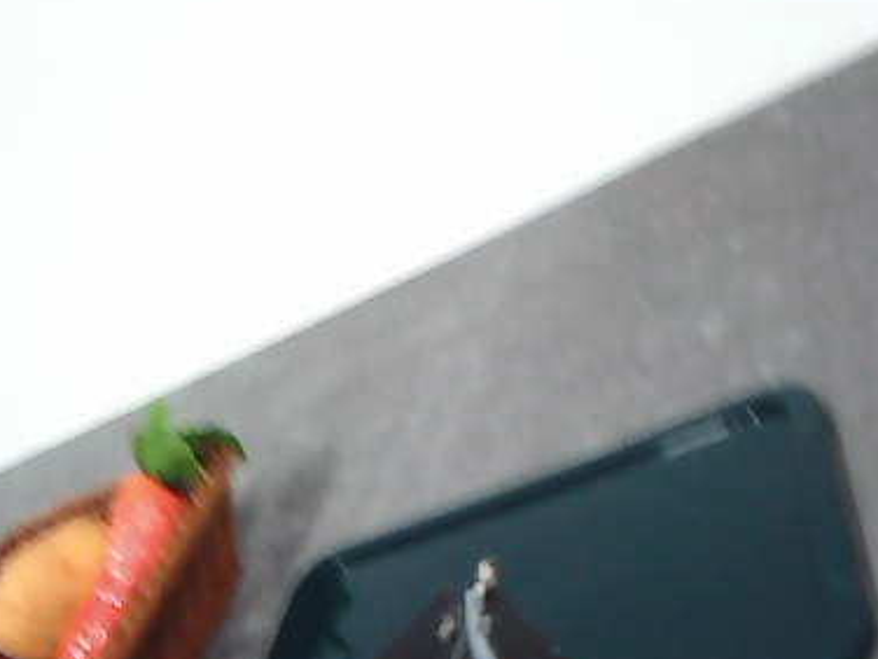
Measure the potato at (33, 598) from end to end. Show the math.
Actual span ≈ 7.5 cm
Endpoints: (7, 652), (73, 520)
Apparent span = √((73 − 7)² + (652 − 520)²) = 148 px
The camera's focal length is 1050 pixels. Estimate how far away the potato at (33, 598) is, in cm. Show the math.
Distance = focal length × actual span / apparent span = 1050 × 7.5 / 148 = 53.2 cm
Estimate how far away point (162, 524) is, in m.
0.528
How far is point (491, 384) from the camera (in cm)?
61.2
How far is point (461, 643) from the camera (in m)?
0.112
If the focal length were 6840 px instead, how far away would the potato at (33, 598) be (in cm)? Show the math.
Distance = focal length × actual span / apparent span = 6840 × 7.5 / 148 = 346.6 cm
